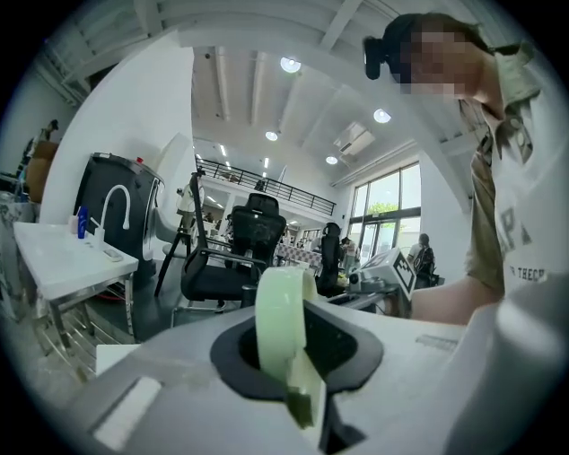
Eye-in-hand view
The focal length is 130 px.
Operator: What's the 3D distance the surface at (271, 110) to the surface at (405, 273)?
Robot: distance from the surface at (271, 110) to the surface at (405, 273) is roughly 6.91 m
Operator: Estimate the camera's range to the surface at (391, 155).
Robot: The distance from the camera to the surface at (391, 155) is 3.61 m.
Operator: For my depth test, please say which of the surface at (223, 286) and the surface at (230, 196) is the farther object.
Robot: Seen from the camera, of the surface at (223, 286) and the surface at (230, 196) the further one is the surface at (230, 196).
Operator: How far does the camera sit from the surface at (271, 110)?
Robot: The camera sees the surface at (271, 110) at a depth of 4.77 m.
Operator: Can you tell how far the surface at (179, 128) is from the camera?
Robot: The surface at (179, 128) appears at a camera distance of 2.19 m.
